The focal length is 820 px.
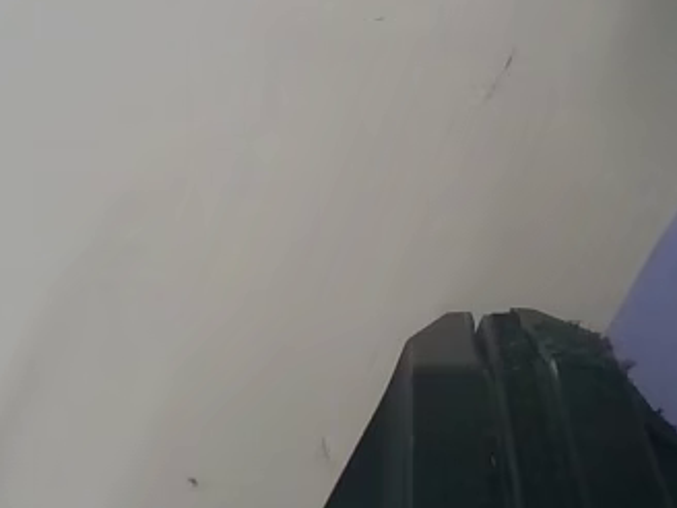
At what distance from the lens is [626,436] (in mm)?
63

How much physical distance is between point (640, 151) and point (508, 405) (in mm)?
52

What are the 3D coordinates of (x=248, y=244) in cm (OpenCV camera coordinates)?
(-1.2, -0.1, 11.5)

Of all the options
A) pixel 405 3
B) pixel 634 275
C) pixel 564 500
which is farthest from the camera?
pixel 405 3

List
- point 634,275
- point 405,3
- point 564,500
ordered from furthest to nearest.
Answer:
point 405,3 → point 634,275 → point 564,500

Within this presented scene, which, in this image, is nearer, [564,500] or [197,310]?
[564,500]

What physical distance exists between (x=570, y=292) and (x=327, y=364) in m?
0.031

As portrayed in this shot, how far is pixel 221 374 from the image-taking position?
105 mm

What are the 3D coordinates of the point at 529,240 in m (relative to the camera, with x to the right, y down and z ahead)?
(0.025, -0.002, 0.103)

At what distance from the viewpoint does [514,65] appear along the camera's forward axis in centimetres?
11.9

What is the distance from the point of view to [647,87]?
0.110 m

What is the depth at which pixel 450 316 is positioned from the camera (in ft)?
0.302

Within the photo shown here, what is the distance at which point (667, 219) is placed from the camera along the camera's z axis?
0.322ft

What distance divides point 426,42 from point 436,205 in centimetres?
3.1

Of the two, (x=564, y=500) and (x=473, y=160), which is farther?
(x=473, y=160)

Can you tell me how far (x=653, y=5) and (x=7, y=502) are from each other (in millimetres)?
111

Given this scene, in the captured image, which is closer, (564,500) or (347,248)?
(564,500)

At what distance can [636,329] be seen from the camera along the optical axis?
92 mm

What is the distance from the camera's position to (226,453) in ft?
0.324

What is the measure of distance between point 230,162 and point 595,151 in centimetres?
5.3

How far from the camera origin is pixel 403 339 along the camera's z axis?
101 millimetres

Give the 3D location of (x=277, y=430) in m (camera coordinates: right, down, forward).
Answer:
(-0.007, 0.021, 0.099)

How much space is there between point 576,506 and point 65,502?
0.067 meters
